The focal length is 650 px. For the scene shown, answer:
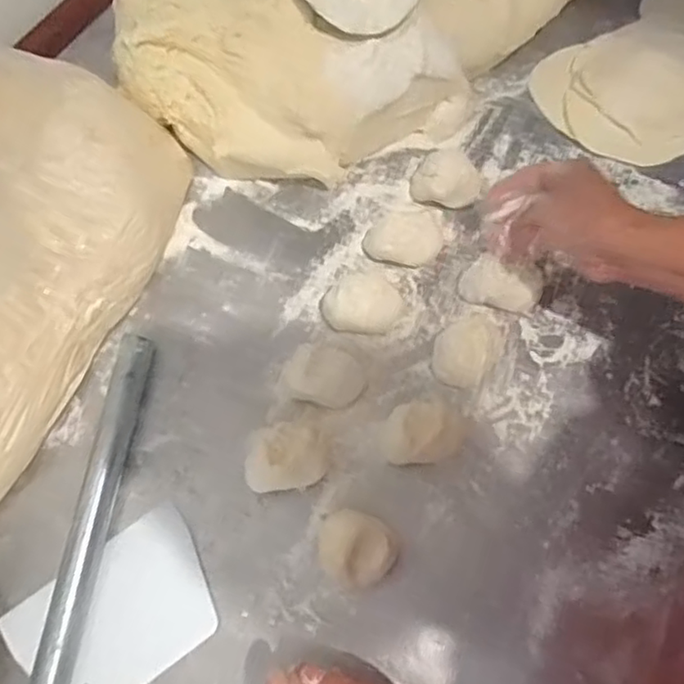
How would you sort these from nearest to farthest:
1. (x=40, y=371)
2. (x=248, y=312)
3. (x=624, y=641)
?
(x=624, y=641) < (x=40, y=371) < (x=248, y=312)

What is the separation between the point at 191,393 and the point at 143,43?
318 millimetres

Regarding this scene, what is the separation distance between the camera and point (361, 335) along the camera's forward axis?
55.3 cm

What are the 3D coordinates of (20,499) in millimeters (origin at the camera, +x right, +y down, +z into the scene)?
(-259, 127, 523)

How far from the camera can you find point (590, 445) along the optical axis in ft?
1.694

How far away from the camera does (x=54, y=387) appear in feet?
1.703

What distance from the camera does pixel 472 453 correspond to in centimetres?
51.5

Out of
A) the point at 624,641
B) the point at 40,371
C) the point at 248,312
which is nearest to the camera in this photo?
the point at 624,641

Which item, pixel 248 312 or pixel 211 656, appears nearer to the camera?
pixel 211 656

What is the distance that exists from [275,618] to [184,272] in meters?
0.303

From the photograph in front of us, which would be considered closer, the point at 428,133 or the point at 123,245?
the point at 123,245

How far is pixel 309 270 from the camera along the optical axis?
1.909 feet

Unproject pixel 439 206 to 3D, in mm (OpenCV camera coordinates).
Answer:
(89, -124, 593)

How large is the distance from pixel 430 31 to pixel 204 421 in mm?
383

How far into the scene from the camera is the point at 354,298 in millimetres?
528

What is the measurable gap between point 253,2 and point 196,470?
39.4 cm

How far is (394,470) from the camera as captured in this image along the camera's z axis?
50.9 centimetres

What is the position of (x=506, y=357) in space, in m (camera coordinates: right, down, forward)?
(0.138, 0.013, 0.544)

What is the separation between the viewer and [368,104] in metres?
0.562

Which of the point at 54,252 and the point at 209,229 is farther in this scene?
the point at 209,229

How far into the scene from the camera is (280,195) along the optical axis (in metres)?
0.610

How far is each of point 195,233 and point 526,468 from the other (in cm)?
35.5

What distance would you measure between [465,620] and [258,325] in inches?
11.30
